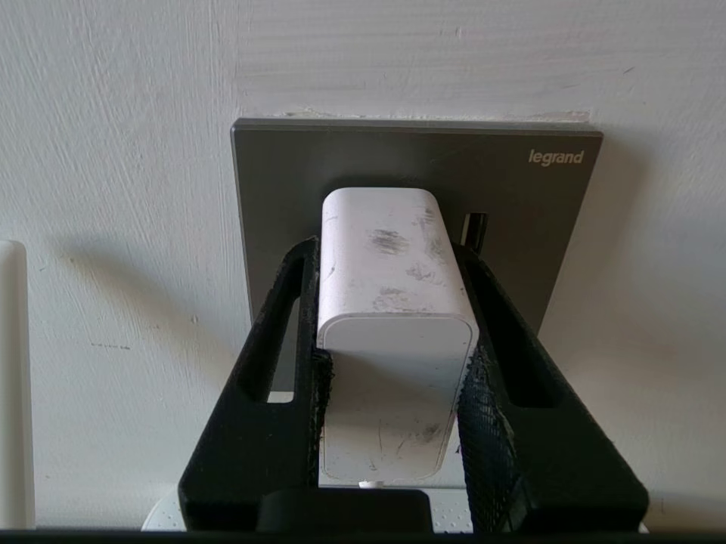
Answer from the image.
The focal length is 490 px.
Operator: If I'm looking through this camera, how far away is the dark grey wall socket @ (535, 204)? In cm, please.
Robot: It's 12.6 centimeters away.
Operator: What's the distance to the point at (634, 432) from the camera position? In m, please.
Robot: Its depth is about 0.191 meters.
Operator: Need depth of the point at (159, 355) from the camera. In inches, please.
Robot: Around 6.3 inches.
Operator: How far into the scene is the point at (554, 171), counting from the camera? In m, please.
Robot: Roughly 0.121 meters from the viewpoint.
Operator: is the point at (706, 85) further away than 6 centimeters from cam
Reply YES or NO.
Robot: YES
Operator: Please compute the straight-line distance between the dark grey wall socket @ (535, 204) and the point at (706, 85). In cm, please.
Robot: Roughly 4.7 centimeters in a straight line.
